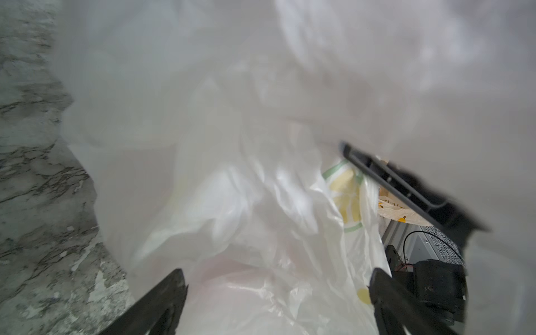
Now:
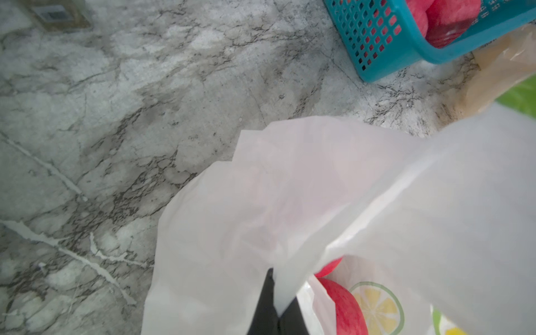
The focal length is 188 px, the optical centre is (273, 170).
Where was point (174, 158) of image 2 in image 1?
[43, 150]
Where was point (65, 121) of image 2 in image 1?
out of view
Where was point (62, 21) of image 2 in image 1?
out of view
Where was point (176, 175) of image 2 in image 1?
[42, 165]
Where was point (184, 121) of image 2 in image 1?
[65, 119]
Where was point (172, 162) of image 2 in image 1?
[40, 154]
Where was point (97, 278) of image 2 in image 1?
out of view
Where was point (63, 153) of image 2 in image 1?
out of view
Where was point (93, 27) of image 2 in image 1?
out of view
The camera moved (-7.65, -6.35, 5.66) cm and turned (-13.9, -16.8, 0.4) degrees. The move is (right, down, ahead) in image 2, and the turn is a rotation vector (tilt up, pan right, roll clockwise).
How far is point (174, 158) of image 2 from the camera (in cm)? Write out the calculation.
Same point in image 1: (43, 150)
Lens distortion: small
Corrected for the turn = (43, 150) rotated by (13.9, 16.8, -0.4) degrees = (140, 114)
Disparity in y = 114 - 158 = -44 px
Pixels from centre = 114 - 170 = -56 px
Depth = (focal length · move down - pixels from centre · move ahead) / disparity = (188 · (-6.35) - (-56) · 5.66) / (-44) = (-1193.8 - (-316.96)) / (-44) = -876.84 / (-44) = 19.9 cm
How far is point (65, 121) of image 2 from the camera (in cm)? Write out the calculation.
Same point in image 1: out of view, so can't triangulate
Depth ≈ 17.9 cm
